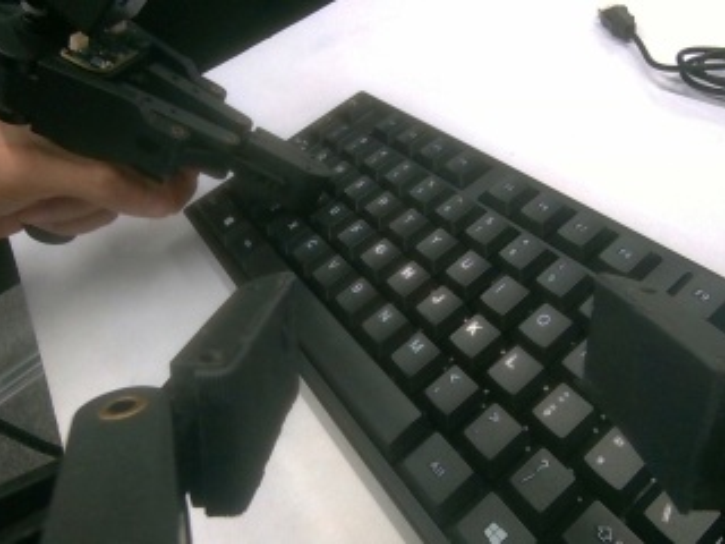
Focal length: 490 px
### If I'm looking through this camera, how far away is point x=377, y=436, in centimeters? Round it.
16 cm.

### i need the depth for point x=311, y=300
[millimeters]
203 mm.

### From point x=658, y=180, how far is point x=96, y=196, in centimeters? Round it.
25 cm.

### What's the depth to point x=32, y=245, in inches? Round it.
13 in.

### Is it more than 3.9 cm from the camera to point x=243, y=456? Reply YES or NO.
YES.

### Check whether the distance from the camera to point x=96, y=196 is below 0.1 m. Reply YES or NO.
NO.

